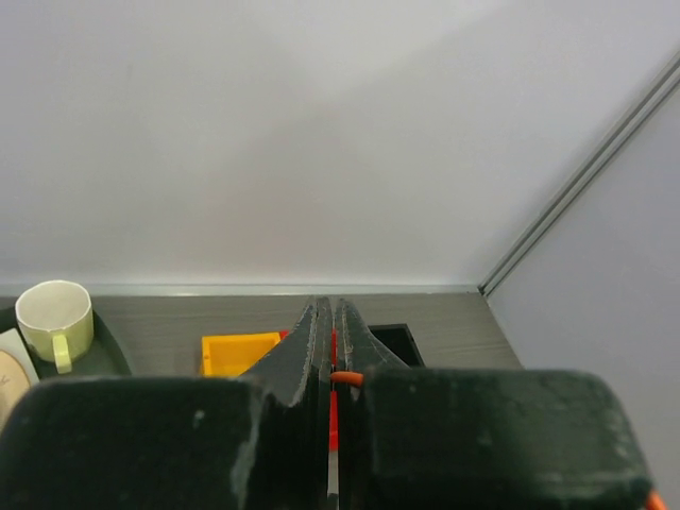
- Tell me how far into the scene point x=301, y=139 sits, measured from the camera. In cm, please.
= 61.7
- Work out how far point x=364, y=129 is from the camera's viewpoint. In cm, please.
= 63.1
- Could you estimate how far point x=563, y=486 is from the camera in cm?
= 2.9
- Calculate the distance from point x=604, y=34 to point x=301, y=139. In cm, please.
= 47.6
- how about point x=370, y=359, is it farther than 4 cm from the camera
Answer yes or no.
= Yes.
